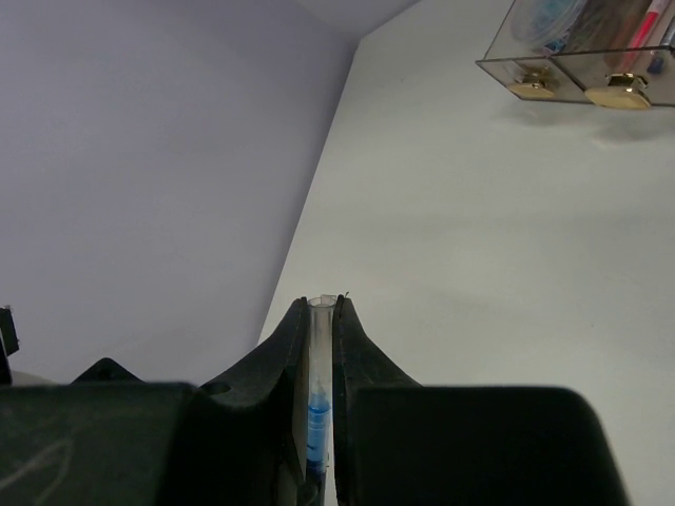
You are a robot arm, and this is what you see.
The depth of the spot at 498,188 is 0.37 m.
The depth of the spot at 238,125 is 0.68 m.
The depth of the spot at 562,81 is 0.31 m.
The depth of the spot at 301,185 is 0.74 m.
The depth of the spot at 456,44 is 0.50 m.
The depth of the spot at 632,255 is 0.26 m.
